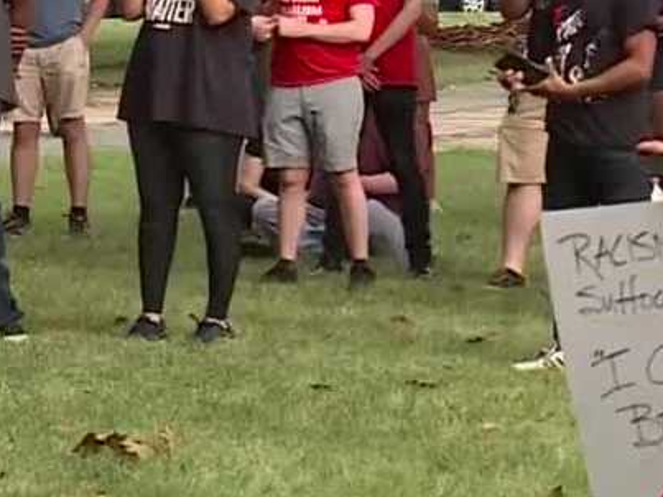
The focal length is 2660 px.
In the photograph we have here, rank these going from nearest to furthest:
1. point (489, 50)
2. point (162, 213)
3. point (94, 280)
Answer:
1. point (162, 213)
2. point (94, 280)
3. point (489, 50)

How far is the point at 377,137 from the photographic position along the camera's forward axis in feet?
45.5

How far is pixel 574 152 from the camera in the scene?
9.97m

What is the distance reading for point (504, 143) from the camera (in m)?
12.6

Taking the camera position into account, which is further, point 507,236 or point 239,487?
point 507,236

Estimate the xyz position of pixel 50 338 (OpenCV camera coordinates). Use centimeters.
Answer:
(-111, 35, 1062)

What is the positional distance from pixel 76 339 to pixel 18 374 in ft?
2.92

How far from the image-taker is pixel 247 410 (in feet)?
29.4

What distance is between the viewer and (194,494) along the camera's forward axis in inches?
298

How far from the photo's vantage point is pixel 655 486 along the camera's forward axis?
4.99 meters

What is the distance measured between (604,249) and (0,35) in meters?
5.92

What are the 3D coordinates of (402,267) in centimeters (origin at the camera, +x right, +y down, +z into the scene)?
(36, 10, 1362)

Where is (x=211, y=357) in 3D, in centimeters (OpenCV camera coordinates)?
(-45, 41, 1012)

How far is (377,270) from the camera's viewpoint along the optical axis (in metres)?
13.5

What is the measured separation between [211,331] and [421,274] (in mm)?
3010

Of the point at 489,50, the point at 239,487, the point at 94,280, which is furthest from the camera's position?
the point at 489,50

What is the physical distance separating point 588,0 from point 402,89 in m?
3.27

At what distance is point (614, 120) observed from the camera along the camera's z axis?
9.94m

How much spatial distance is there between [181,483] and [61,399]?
152 centimetres

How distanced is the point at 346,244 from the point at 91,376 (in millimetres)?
3491

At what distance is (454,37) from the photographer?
36400 mm

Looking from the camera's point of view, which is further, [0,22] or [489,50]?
[489,50]
